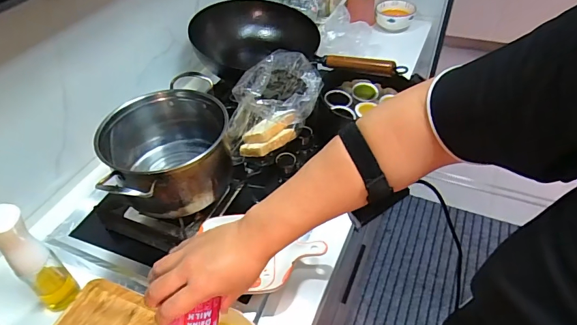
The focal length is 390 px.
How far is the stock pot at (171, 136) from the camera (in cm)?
72.2
